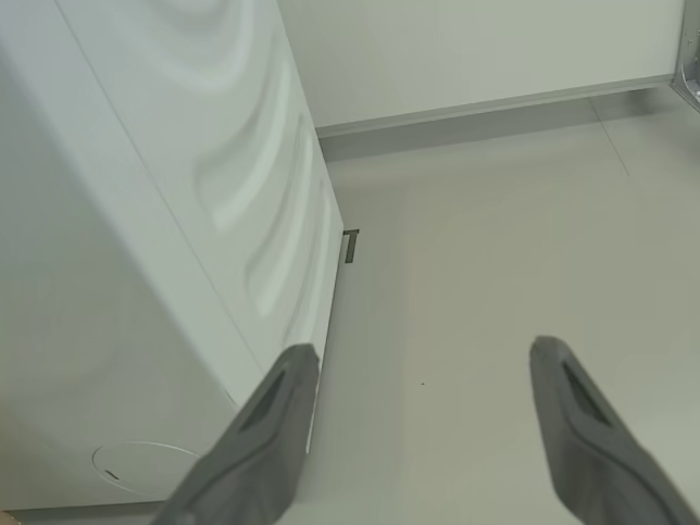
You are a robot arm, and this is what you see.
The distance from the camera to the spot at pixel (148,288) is 33.6 centimeters.
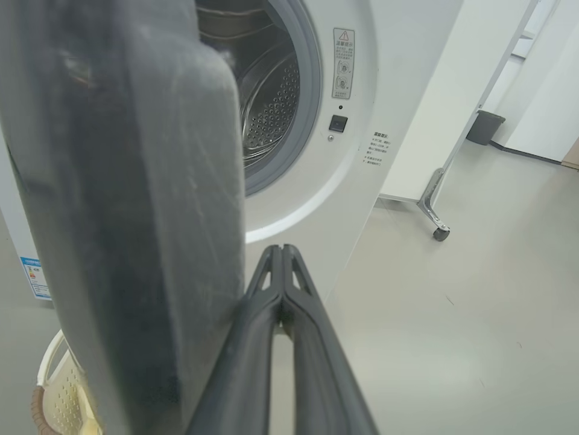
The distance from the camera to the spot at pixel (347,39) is 35.7 centimeters.
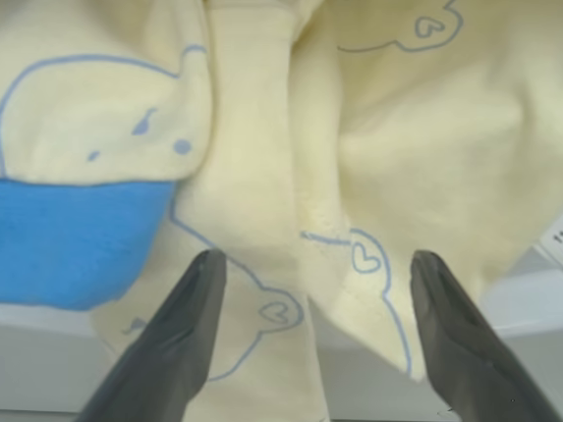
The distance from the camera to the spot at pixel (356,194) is 12.7 centimeters.
